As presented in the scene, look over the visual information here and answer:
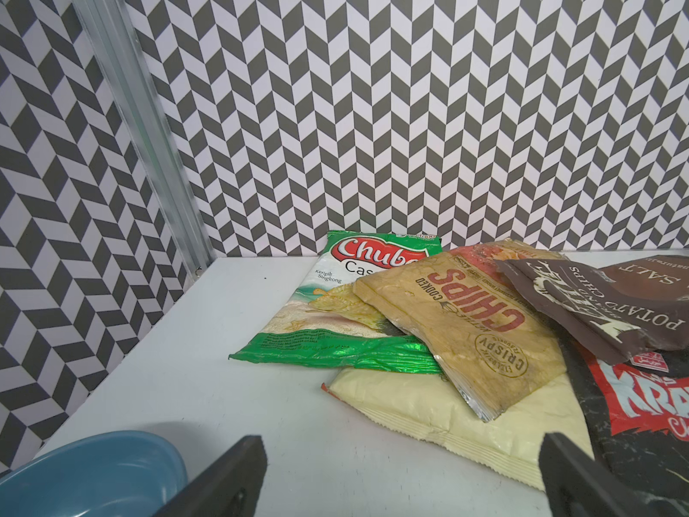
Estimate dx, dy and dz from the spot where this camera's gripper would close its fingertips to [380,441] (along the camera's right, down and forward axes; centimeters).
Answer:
(1.8, 8.2, 12.9)

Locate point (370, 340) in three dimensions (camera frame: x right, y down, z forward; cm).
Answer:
(2.8, 7.5, 27.9)

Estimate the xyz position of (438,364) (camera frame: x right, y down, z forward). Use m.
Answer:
(0.082, 0.085, 0.238)

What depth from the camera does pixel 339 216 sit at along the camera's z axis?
48.8 cm

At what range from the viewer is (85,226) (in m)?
0.38

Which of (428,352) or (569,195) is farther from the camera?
(569,195)

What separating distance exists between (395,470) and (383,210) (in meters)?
0.35

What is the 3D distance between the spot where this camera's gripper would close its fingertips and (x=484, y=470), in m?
0.17

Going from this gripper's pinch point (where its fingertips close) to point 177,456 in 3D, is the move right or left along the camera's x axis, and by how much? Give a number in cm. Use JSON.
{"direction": "left", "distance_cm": 12.8}

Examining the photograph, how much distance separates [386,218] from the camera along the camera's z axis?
0.48 meters

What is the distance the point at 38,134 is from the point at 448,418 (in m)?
0.46

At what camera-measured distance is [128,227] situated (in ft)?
1.42

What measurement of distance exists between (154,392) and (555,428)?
352 mm

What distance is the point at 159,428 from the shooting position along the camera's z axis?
26.6 centimetres

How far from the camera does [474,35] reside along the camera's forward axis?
356 millimetres

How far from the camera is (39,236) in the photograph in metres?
0.33

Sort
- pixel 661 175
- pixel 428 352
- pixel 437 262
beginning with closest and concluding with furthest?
pixel 428 352 < pixel 437 262 < pixel 661 175

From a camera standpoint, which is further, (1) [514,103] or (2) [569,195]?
(2) [569,195]

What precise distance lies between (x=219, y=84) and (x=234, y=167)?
0.10 meters

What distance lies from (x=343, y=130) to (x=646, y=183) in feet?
1.61

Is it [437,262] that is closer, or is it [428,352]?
[428,352]

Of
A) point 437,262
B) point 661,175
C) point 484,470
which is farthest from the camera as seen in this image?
point 661,175

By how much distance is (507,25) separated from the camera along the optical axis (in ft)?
1.14

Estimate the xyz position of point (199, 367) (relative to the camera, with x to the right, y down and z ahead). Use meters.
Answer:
(-0.146, 0.106, 0.315)

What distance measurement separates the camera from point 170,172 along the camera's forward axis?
46.1cm

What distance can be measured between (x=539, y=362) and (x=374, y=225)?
313mm

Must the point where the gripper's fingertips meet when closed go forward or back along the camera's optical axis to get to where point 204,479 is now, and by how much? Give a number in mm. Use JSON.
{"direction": "back", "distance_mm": 20}
